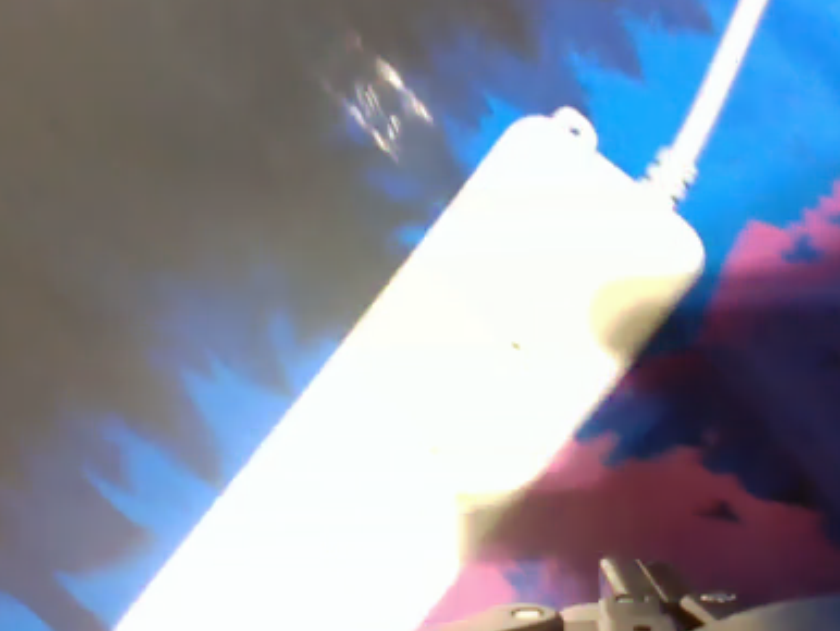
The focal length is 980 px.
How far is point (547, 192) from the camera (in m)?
0.32
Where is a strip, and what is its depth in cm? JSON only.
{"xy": [438, 414], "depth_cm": 33.2}
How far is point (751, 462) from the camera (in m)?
0.34
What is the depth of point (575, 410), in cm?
33.2
